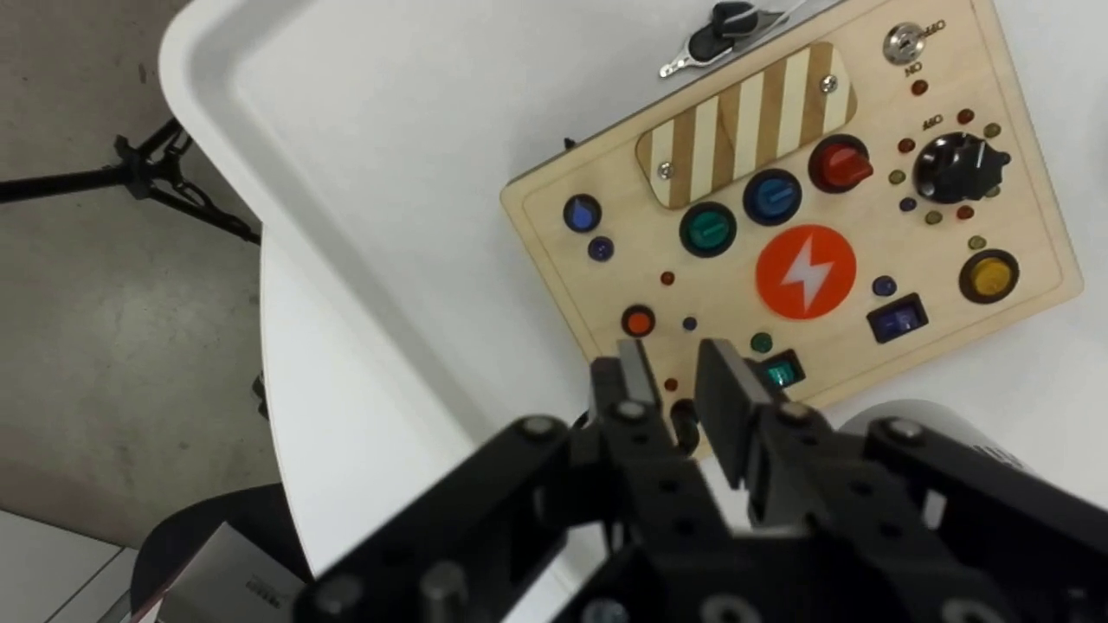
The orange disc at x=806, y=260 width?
roughly 3.8 centimetres
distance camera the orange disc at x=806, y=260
Around 25.1 centimetres.
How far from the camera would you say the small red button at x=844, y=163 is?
The camera is 23.5 centimetres from the small red button at x=844, y=163.
